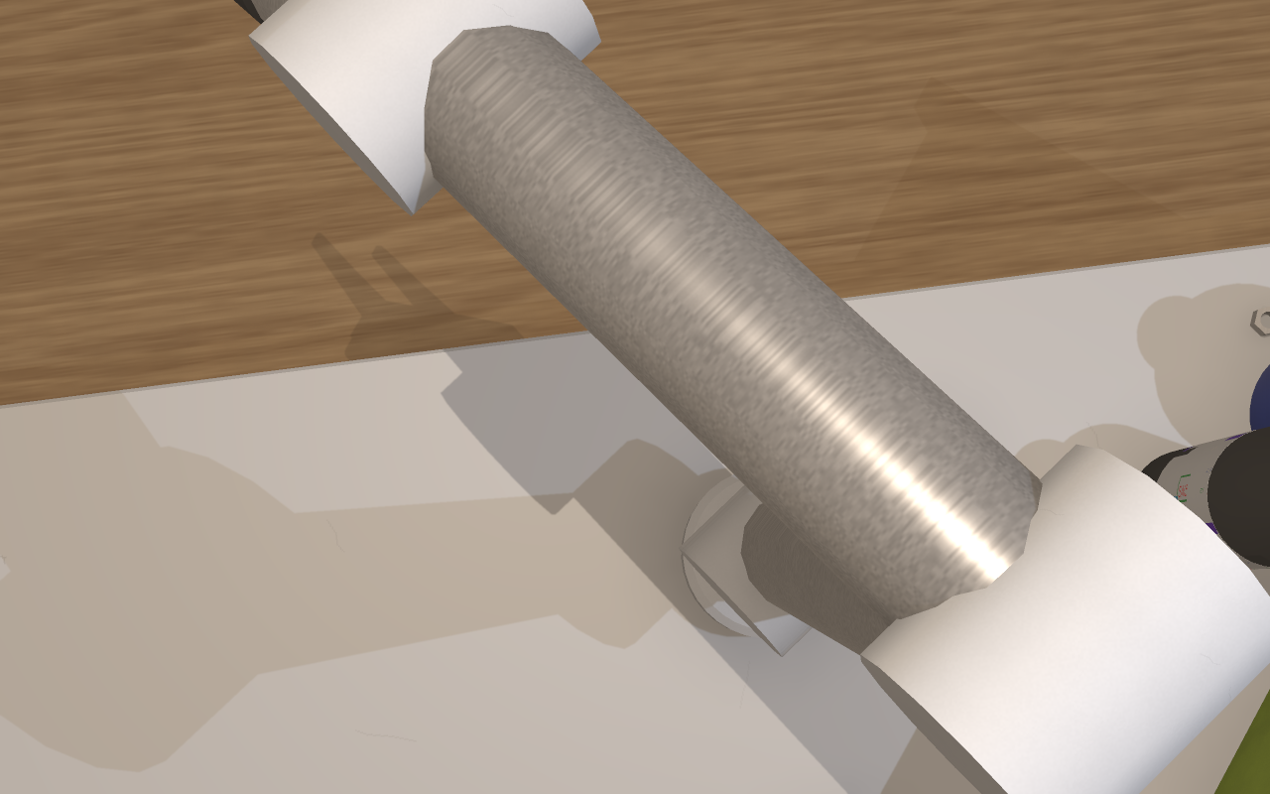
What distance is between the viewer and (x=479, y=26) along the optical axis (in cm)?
41.4

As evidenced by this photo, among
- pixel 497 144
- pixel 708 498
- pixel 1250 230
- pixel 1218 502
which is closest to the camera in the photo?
pixel 497 144

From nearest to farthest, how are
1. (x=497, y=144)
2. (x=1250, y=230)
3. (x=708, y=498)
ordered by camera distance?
1. (x=497, y=144)
2. (x=708, y=498)
3. (x=1250, y=230)

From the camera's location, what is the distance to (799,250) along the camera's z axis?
161.9 cm

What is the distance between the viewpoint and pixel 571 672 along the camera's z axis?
2.713 feet

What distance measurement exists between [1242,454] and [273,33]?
45.6cm

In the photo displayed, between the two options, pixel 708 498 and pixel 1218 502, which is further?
pixel 708 498

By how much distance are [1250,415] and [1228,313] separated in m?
0.052

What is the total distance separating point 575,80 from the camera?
0.410m

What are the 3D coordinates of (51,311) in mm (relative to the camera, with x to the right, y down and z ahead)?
(-556, -82, 1610)

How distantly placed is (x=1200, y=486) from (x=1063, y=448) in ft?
0.370

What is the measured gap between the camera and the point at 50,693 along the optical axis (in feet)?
2.706

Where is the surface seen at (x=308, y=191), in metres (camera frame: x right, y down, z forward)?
(-0.314, -0.198, 1.624)

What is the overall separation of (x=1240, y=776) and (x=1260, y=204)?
95.4cm

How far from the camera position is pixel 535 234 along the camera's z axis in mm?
403

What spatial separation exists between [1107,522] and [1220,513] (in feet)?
1.286

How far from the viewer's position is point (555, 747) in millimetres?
823

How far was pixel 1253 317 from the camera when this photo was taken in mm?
845

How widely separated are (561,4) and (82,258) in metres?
1.299

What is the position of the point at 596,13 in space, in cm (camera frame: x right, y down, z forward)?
(-3.7, -37.3, 164.5)

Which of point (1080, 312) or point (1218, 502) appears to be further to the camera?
point (1080, 312)

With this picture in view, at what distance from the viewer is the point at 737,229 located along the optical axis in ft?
1.284

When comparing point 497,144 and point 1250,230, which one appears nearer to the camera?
point 497,144
